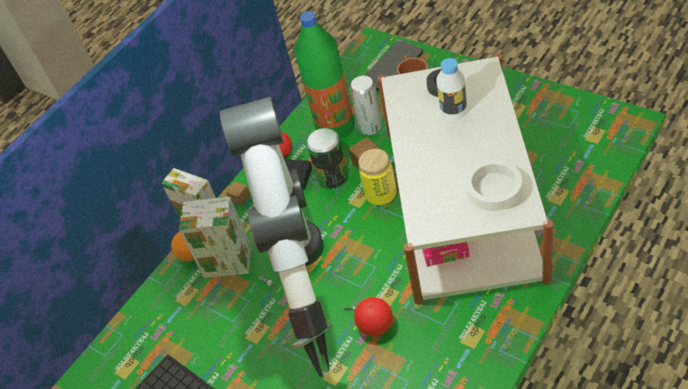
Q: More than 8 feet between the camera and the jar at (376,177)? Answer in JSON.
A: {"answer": false}
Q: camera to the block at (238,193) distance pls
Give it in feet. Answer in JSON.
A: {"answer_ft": 5.9}
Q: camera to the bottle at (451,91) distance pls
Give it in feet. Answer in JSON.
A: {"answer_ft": 5.1}
